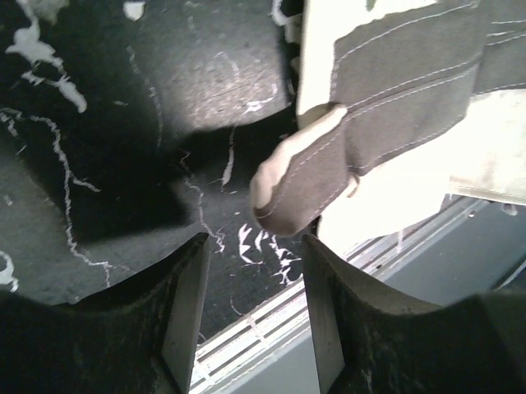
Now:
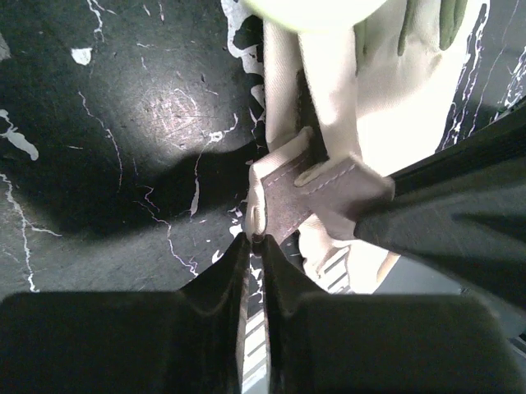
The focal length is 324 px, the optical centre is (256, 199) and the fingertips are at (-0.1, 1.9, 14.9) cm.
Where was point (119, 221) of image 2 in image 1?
[154, 183]
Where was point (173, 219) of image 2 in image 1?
[206, 187]
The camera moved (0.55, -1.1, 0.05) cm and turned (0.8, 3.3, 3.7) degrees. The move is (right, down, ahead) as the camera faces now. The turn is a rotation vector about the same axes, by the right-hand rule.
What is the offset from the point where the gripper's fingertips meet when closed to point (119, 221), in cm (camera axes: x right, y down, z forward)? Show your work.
In image 1: (154, 183)
Lens distortion: small
With the camera's turn undone = (154, 183) rotated by (-0.8, -3.3, -3.7) degrees = (132, 195)
Parallax in y = 195 - 221 = -26 px
Pixels from centre = 195 - 199 = -4 px
Depth = (focal length × move down - pixels from centre × move ahead) / parallax = (324 × (-1.1) - (-4) × 0.05) / (-26) = (-356.4 - (-0.2)) / (-26) = -356.2 / (-26) = 13.7 cm
Right of the camera = (x - centre x) × depth / focal length = (119 - 256) × 13.7 / 324 = -5.8 cm
Down from the camera = (y - centre y) × depth / focal length = (221 - 199) × 13.7 / 324 = 0.9 cm
Offset = (right, down, depth) - fingertips = (-5.8, 0.9, 13.7) - (-0.1, 1.9, 14.9) = (-5.7, -1.0, -1.2) cm
Would closing now pinch that exact spot? no
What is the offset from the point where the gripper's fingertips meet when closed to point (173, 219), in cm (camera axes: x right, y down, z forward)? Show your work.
In image 1: (206, 187)
Lens distortion: small
With the camera's turn undone = (206, 187) rotated by (-0.8, -3.3, -3.7) degrees = (186, 195)
Parallax in y = 195 - 219 = -24 px
Pixels from centre = 195 - 199 = -4 px
Depth = (focal length × move down - pixels from centre × move ahead) / parallax = (324 × (-1.1) - (-4) × 0.05) / (-24) = (-356.4 - (-0.2)) / (-24) = -356.2 / (-24) = 14.8 cm
Right of the camera = (x - centre x) × depth / focal length = (173 - 256) × 14.8 / 324 = -3.8 cm
Down from the camera = (y - centre y) × depth / focal length = (219 - 199) × 14.8 / 324 = 0.9 cm
Offset = (right, down, depth) - fingertips = (-3.8, 0.9, 14.8) - (-0.1, 1.9, 14.9) = (-3.7, -1.0, -0.1) cm
Would closing now pinch that exact spot? maybe
